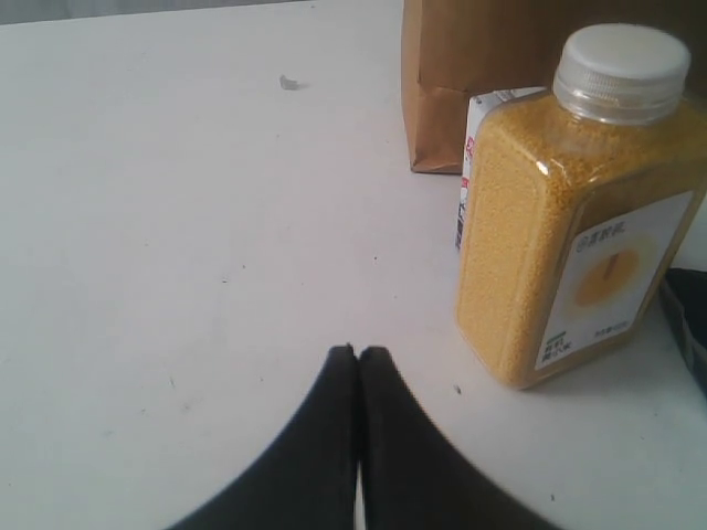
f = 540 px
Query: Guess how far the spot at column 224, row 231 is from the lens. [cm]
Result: 35.9 cm
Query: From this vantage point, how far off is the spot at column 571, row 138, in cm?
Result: 18.8 cm
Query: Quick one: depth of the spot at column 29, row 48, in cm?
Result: 59.1 cm
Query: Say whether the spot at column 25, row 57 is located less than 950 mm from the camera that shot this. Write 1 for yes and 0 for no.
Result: 1
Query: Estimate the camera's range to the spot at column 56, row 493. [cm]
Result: 23.3 cm
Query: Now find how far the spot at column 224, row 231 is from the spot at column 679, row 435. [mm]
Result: 273 mm
